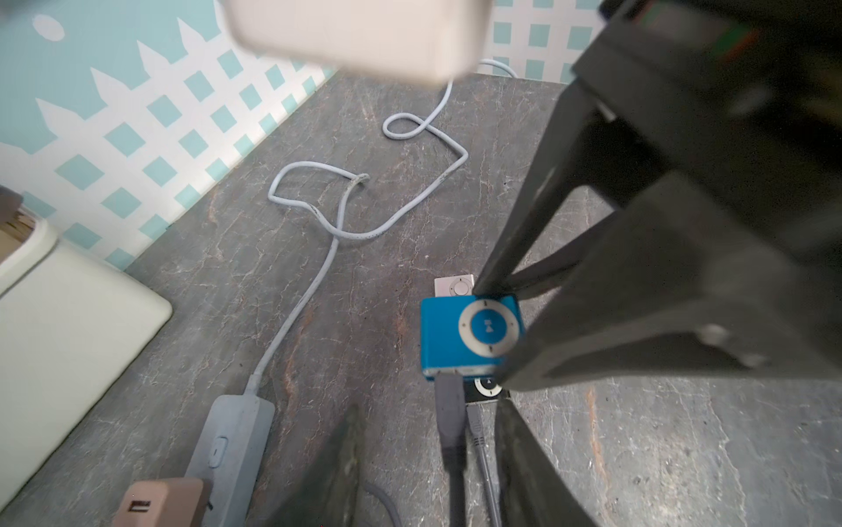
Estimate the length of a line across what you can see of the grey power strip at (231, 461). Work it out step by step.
True size ≈ 5.0 cm
Edges: (194, 451), (258, 469)
Size in pixels = √((258 − 194)² + (469 − 451)²) = 66 px
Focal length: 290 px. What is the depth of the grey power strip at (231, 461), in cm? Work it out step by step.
Depth = focal length × true size ÷ size in pixels = 290 × 5.0 ÷ 66 = 22.0 cm
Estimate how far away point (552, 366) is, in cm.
8.9
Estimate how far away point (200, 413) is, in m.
0.270
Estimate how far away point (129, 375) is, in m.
0.300
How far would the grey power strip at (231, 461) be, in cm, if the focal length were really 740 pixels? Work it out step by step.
Depth = focal length × true size ÷ size in pixels = 740 × 5.0 ÷ 66 = 56.1 cm
